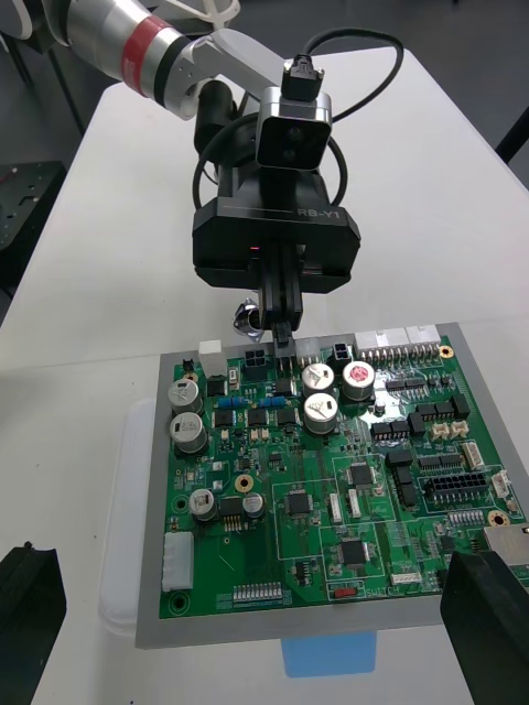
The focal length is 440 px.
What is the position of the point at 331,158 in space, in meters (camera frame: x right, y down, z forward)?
(0.121, -0.325, 0.716)

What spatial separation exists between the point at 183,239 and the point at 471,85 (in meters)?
2.773

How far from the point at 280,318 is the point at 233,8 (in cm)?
286.5

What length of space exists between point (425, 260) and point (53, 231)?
0.543 metres

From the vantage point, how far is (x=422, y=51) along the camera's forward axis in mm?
2954

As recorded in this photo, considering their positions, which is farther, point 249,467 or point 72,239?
point 72,239

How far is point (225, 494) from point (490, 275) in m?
0.442

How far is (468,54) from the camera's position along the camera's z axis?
2845 millimetres

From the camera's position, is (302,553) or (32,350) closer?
(302,553)

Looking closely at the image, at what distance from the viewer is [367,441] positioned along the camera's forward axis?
0.231 meters

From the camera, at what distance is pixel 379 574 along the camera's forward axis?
0.626 ft

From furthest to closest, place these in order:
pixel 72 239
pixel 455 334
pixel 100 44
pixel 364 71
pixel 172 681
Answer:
pixel 364 71 → pixel 72 239 → pixel 100 44 → pixel 172 681 → pixel 455 334

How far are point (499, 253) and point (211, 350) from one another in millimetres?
448

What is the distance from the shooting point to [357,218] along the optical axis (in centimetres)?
60.5

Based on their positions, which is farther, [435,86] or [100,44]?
[435,86]

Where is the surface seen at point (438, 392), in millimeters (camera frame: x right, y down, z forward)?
(102, 22, 244)

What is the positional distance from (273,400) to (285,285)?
7.7 centimetres

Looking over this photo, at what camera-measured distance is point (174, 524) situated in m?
0.214

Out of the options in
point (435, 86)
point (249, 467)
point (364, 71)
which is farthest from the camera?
point (364, 71)

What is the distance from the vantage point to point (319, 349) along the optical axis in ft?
0.859

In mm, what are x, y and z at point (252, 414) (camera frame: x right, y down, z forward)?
(-3, 34, 245)

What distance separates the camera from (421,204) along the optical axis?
24.13 inches

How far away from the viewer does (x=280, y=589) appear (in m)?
0.191
